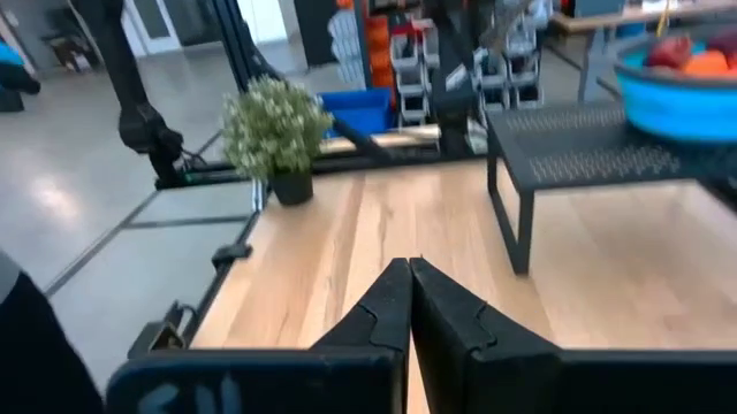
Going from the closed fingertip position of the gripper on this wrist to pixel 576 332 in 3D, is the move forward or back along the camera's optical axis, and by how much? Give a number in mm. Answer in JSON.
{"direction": "forward", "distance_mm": 275}

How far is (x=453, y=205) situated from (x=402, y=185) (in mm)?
111

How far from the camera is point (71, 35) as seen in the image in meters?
5.020

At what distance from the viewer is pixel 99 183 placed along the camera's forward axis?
2995mm

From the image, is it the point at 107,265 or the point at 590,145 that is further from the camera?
the point at 107,265

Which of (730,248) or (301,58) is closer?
(730,248)

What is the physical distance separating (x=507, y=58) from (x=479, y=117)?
1697 millimetres

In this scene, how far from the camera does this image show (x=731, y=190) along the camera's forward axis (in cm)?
51.4

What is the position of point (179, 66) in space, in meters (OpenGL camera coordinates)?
(-2.687, 2.001, -5.168)

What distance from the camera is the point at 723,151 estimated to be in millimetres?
376

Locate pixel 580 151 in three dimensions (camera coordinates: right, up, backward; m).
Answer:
(0.242, 0.065, -0.422)

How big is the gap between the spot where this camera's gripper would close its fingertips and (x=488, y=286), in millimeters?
377

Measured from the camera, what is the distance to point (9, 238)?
8.075 ft

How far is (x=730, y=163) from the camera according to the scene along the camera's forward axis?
359mm

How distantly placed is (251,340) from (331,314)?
0.098 meters

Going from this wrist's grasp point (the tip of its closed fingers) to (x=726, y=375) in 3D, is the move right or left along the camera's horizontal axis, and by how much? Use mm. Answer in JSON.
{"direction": "right", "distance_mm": 22}

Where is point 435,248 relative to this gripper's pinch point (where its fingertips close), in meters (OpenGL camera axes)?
(0.083, -0.039, -0.415)

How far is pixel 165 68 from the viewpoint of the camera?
17.163 ft

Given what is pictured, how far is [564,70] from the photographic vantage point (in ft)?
10.837

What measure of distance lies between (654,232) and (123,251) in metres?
2.473

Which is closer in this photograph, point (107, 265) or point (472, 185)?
point (472, 185)

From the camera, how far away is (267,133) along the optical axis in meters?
0.554

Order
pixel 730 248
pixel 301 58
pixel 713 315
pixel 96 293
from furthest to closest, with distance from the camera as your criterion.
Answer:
pixel 301 58
pixel 96 293
pixel 730 248
pixel 713 315

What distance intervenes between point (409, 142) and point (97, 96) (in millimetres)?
6418

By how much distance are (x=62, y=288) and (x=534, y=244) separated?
2387 mm

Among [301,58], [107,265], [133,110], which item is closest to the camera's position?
[133,110]

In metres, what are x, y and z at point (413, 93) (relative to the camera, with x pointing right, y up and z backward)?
(0.275, 0.716, -2.315)
